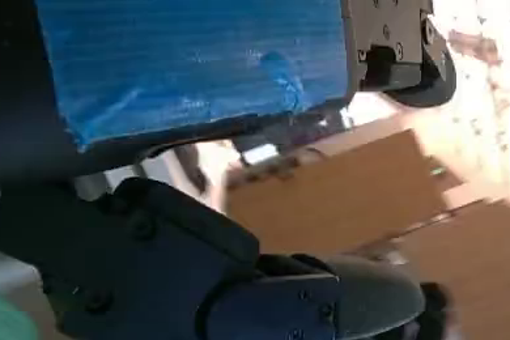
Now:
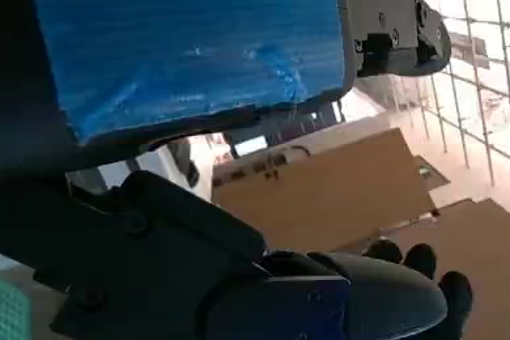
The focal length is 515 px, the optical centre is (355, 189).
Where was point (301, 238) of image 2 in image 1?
[314, 240]
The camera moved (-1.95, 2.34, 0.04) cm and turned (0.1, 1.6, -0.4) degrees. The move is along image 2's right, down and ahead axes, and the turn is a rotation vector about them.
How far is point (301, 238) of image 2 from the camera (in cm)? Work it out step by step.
Match in image 1: (314, 240)
Lens distortion: small
With the camera's turn undone = (314, 240) rotated by (-0.1, -1.6, 0.4) degrees = (299, 241)
Parallax in y = 241 - 238 = 3 px, too small to triangulate
Depth by eye ≈ 406.8 cm
